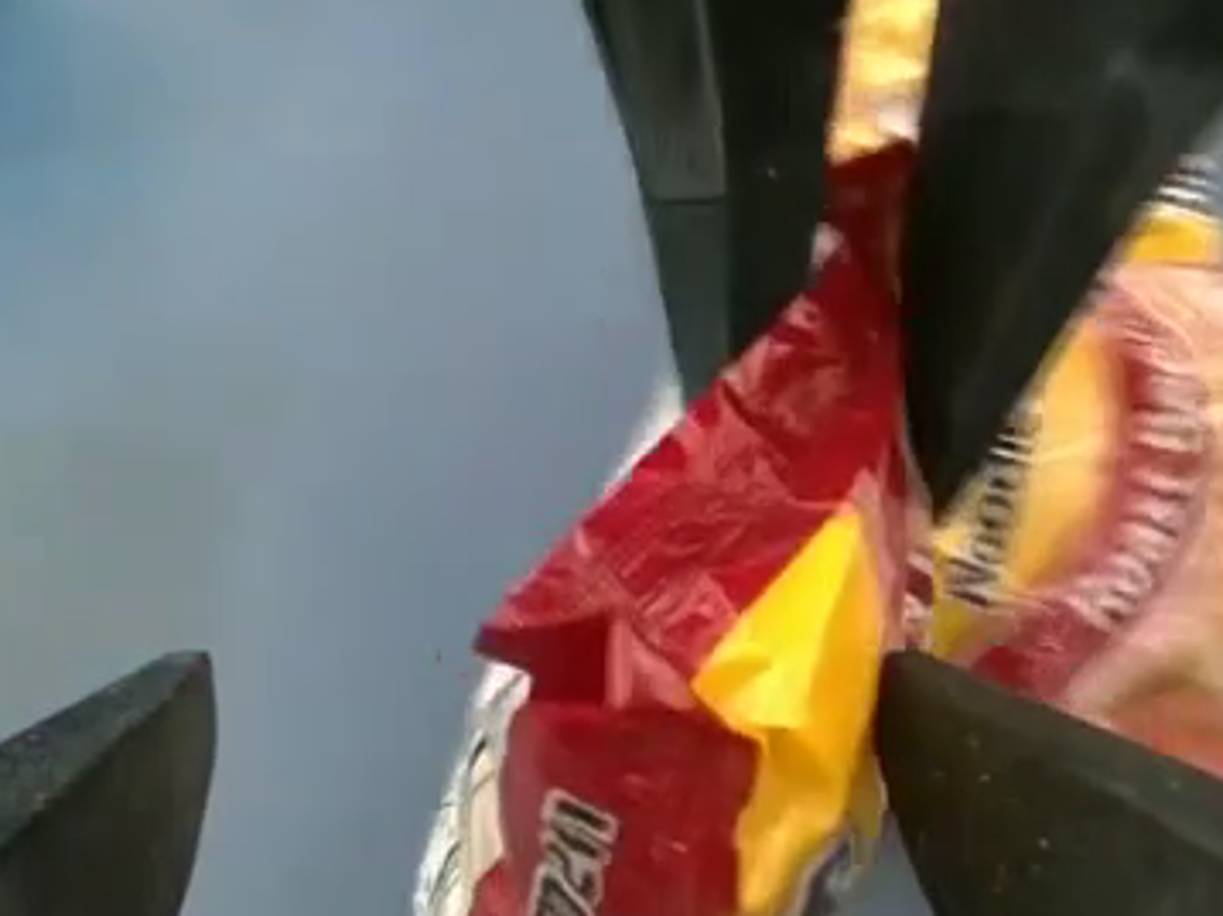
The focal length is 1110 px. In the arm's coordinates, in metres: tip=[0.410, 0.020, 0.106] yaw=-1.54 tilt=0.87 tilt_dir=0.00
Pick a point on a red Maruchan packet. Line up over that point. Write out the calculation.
Red Maruchan packet: pixel (657, 825)
Spot straight below the gripper: (552, 698)
Error right in the picture: about 0.005 m
Error up in the picture: about -0.017 m
Picture right, in the arm's axes = (cos(yaw), sin(yaw)) = (cos(-1.54), sin(-1.54)) = (0.031, -1.000)
Picture up, in the arm's axes = (-sin(yaw), cos(yaw)) = (1.000, 0.031)
Move = error right * picture right + error up * picture up = 0.005 * (0.031, -1.000) + (-0.017) * (1.000, 0.031) = (-0.017, -0.006) m
Target = tip + move = (0.410, 0.020) + (-0.017, -0.006) = (0.393, 0.014) m
Distance to move = sqrt((-0.017)^2 + (-0.006)^2) = 0.018 m
Lined up already (within 0.02 m)? 0.018 < 0.02, so yes
